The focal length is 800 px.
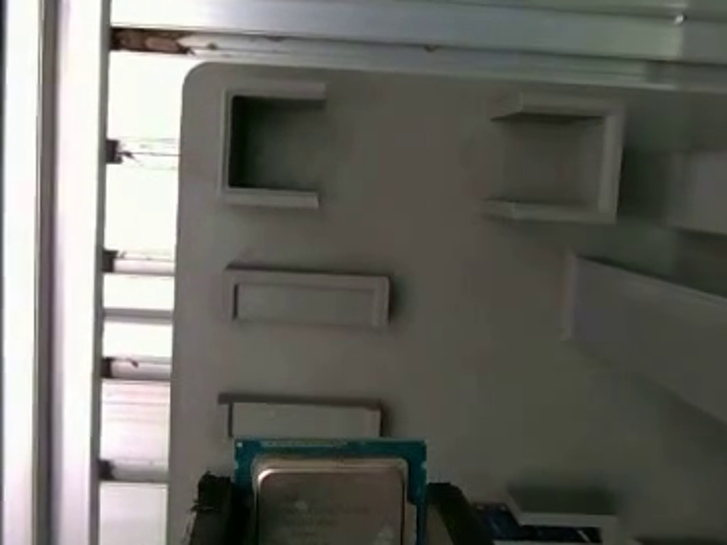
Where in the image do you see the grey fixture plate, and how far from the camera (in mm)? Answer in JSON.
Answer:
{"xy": [459, 287], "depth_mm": 291}

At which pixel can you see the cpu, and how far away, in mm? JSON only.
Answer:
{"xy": [329, 533], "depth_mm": 155}

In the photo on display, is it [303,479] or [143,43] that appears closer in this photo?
[303,479]

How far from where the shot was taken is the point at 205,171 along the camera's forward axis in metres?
0.276

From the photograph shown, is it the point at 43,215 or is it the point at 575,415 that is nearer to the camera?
the point at 43,215

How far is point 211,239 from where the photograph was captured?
0.916 ft

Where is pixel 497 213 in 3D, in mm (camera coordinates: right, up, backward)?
(45, 20, -274)

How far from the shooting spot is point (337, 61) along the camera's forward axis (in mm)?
286

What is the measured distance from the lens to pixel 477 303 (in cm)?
29.3

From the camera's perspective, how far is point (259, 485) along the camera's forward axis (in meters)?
0.152

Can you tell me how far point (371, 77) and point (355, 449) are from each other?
159 mm

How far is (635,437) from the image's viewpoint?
1.008ft

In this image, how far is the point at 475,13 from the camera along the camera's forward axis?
0.943 ft

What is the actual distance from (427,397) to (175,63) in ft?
0.498

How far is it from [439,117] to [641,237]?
8.7 centimetres

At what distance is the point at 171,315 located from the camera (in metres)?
0.289

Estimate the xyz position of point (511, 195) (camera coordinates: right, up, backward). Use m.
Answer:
(0.052, 0.028, -0.289)

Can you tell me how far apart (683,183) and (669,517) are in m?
0.127

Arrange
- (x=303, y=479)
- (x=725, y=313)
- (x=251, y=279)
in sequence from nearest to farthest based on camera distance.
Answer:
(x=303, y=479) → (x=725, y=313) → (x=251, y=279)
